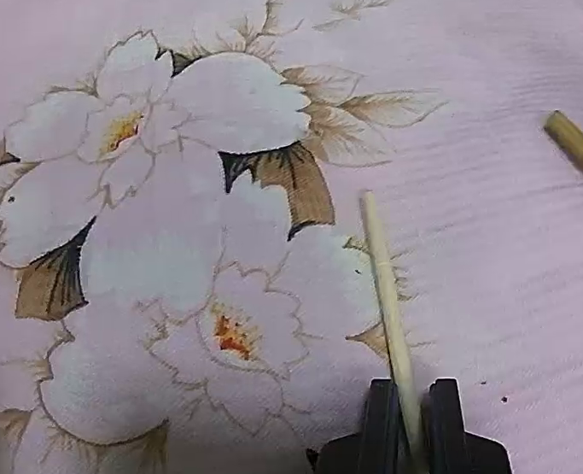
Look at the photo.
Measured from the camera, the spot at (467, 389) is 12 cm away.
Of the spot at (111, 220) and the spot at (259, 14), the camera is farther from the spot at (259, 14).
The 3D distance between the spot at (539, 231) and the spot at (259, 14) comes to 13 cm.
